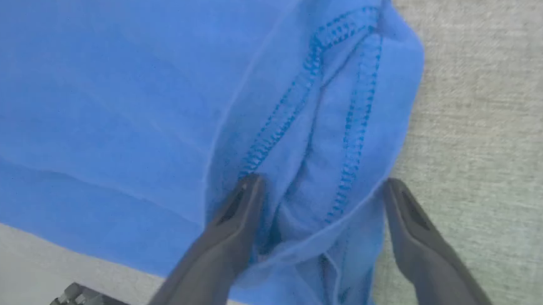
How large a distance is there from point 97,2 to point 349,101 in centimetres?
12.4

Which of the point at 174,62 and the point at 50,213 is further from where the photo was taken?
the point at 50,213

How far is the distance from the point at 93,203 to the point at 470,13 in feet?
0.63

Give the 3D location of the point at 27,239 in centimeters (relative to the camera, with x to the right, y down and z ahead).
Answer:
(-17.2, 6.2, 23.3)

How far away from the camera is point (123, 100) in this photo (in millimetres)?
147

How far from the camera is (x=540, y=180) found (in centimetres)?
8.1

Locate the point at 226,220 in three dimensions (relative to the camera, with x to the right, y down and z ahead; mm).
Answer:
(-13, 20, 90)

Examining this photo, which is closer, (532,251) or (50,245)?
(532,251)

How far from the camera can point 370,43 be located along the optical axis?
0.09 m

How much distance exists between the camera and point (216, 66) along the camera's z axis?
0.12 metres

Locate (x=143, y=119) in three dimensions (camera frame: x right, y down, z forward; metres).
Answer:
(-0.057, -0.015, 0.145)

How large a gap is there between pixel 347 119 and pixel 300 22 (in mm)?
34

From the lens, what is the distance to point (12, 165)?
200 millimetres

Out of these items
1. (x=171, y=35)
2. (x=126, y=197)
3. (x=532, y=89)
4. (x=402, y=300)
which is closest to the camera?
(x=532, y=89)

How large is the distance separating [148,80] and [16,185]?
0.13 m

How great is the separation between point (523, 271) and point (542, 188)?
2.8 cm

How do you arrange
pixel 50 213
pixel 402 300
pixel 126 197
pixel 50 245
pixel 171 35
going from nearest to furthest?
pixel 402 300 < pixel 171 35 < pixel 126 197 < pixel 50 213 < pixel 50 245

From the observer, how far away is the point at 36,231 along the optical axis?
19.8 centimetres

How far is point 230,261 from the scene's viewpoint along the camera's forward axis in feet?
0.26

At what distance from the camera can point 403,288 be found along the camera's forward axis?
10.8 cm

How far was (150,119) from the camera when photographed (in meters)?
0.14

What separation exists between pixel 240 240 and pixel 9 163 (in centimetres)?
19.0
